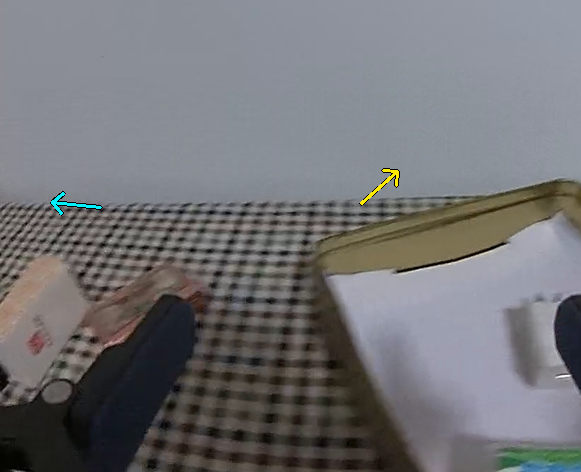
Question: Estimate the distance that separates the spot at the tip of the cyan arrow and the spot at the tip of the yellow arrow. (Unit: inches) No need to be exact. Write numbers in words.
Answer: Fifteen inches

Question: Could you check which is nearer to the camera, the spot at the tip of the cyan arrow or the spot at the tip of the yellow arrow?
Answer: The spot at the tip of the yellow arrow

